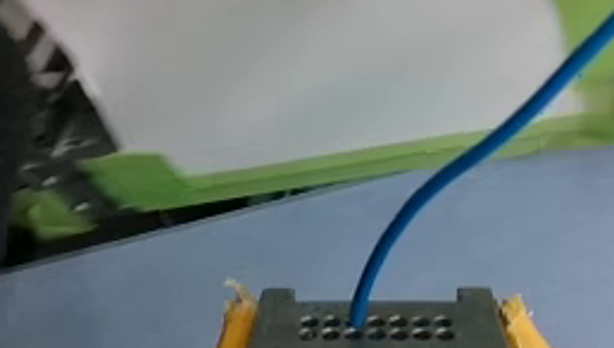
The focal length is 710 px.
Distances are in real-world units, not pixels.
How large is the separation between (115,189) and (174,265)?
0.06 m

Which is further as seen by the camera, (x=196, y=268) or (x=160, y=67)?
(x=196, y=268)

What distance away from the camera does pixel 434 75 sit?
0.34 meters

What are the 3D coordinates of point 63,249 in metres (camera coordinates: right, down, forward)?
(-0.168, 0.052, 0.508)

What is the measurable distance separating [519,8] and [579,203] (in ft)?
0.51

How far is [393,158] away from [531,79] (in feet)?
0.31

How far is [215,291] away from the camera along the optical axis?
0.49 meters

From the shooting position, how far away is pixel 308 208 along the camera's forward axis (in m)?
0.44

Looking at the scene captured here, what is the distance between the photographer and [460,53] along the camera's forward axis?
1.080 ft

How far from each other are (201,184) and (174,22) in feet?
0.42

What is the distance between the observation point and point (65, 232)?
51.1cm

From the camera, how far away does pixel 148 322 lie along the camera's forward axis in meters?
0.52

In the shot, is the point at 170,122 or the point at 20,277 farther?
the point at 20,277

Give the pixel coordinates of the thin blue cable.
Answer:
(474, 148)

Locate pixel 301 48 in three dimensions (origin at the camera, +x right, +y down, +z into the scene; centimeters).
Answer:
(-0.3, -5.9, 34.9)

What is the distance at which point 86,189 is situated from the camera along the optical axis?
484mm

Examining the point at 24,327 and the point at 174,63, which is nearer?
the point at 174,63

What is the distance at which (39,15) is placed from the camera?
0.39 metres
